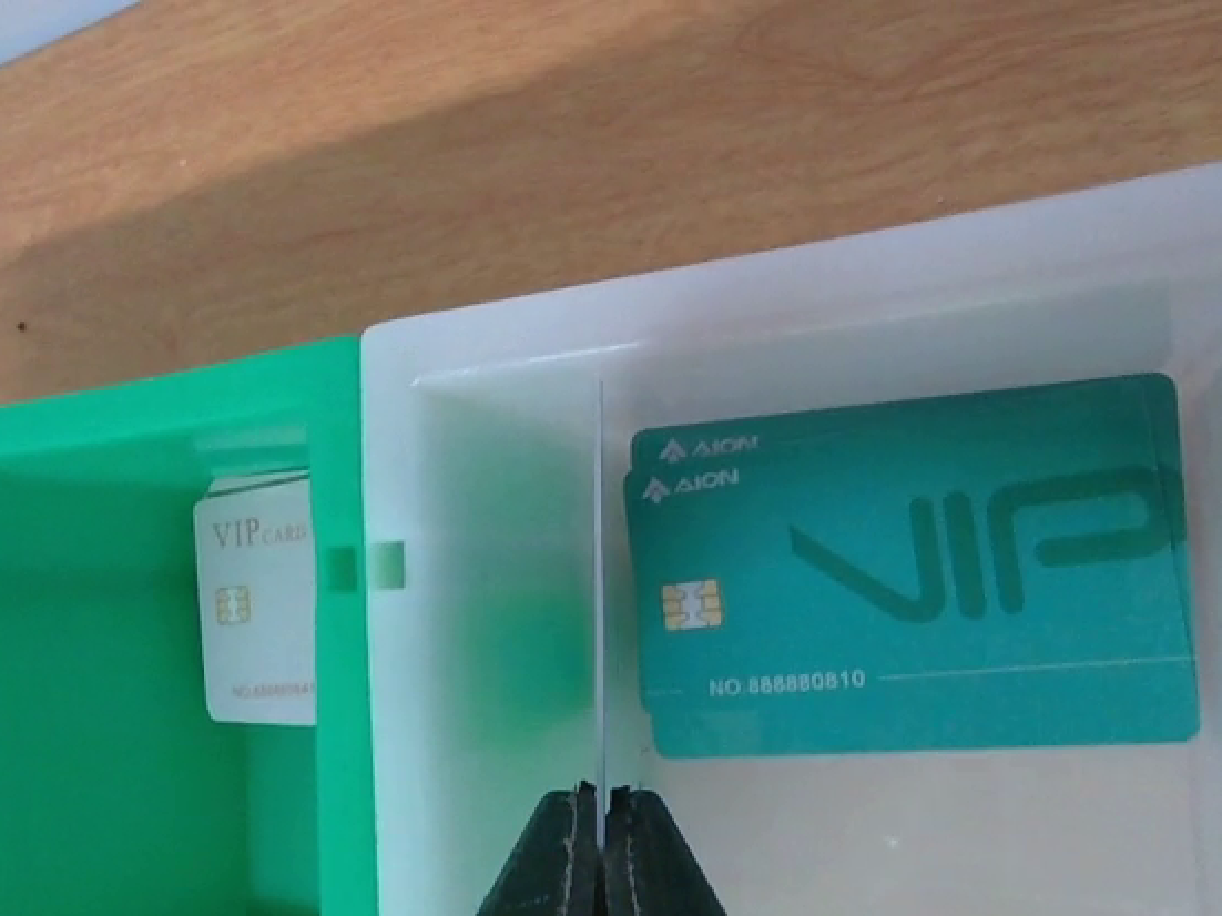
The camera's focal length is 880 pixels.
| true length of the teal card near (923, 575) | 8.4 cm |
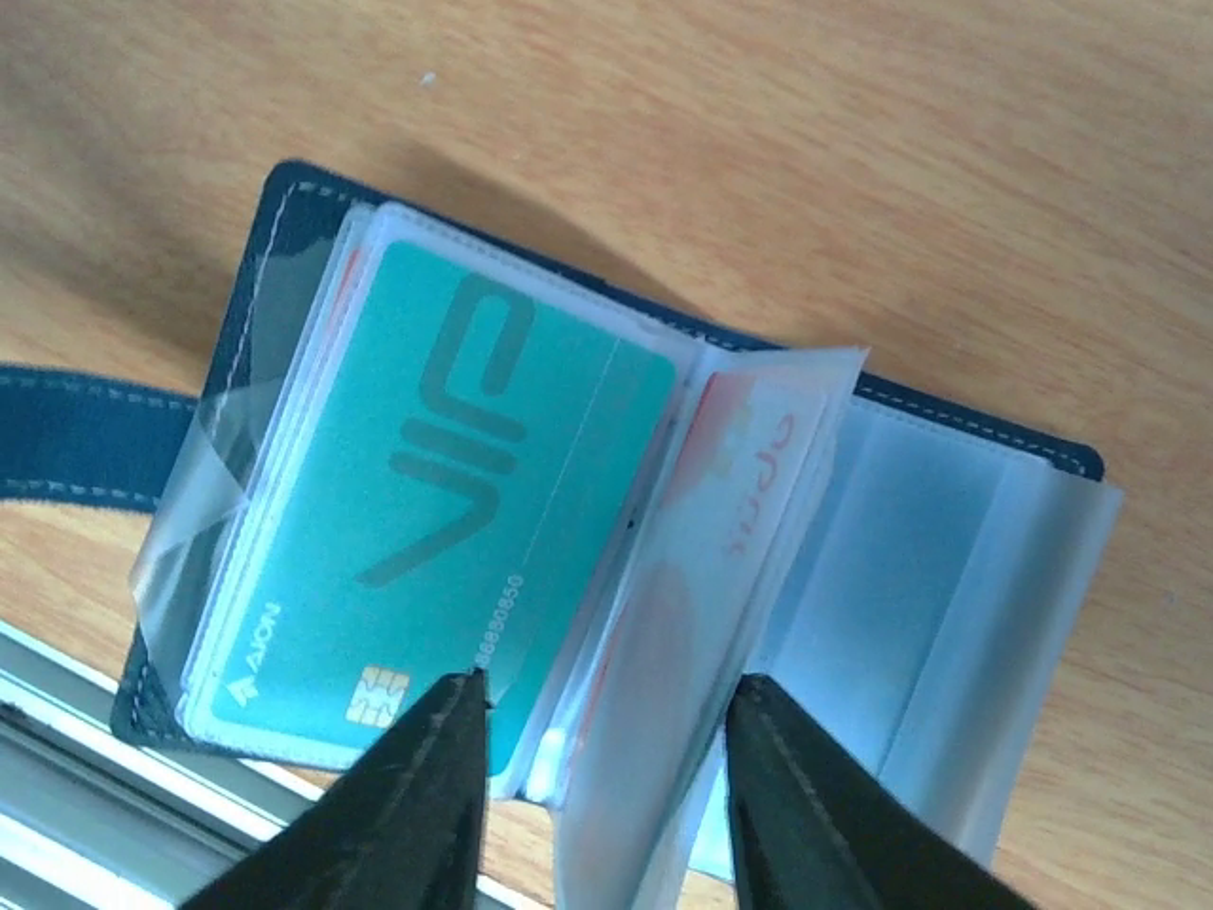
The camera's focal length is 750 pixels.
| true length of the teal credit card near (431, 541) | 9.0 cm |
